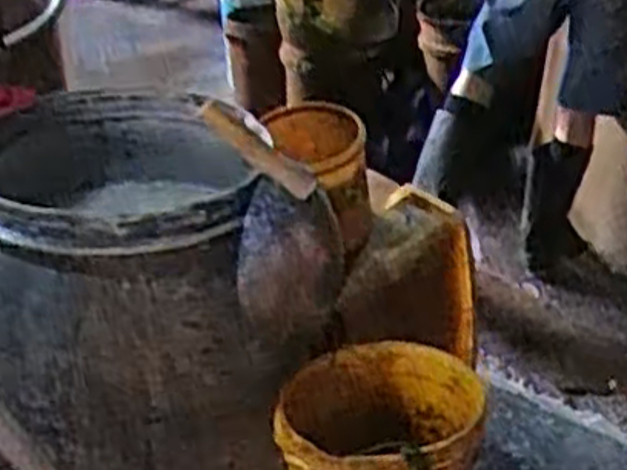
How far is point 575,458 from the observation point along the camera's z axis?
2090 millimetres

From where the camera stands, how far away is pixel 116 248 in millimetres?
1236

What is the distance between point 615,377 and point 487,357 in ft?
0.958

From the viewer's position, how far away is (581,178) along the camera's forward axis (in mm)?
2644

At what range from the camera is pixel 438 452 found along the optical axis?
1.268 m

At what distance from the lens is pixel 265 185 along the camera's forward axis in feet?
4.430

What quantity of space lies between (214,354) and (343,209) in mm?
474

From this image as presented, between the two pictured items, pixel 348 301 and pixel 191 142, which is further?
pixel 348 301

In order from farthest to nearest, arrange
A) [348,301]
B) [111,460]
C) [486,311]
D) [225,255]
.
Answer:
[486,311], [348,301], [111,460], [225,255]

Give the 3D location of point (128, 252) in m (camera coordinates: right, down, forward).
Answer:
(-0.210, 0.021, 1.231)

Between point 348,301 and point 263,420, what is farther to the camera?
point 348,301

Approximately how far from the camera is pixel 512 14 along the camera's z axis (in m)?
2.535

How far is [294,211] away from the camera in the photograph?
4.527 ft

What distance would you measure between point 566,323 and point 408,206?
30.96 inches

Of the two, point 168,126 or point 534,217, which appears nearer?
point 168,126

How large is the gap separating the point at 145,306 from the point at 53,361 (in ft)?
0.478

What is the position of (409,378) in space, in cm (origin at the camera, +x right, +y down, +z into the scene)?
(13.4, 20.2, 145.4)

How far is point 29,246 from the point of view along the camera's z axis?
1223 mm

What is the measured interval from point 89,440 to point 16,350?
178 mm

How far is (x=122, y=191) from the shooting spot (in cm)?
168.7

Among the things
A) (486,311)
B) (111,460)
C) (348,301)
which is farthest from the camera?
(486,311)

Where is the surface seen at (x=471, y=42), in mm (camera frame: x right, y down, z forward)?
(432, -531, 2854)

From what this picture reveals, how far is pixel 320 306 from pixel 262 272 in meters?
0.268
